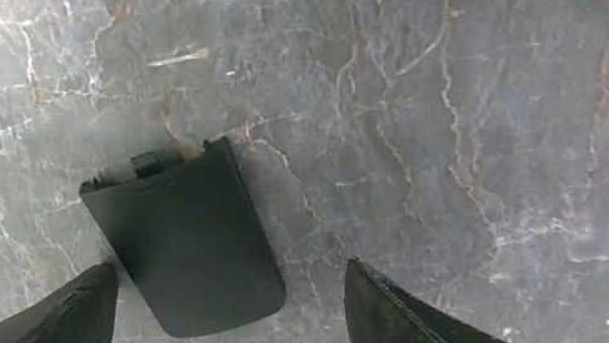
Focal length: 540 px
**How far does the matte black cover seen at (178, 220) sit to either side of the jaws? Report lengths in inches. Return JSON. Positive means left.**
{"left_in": 0.5}

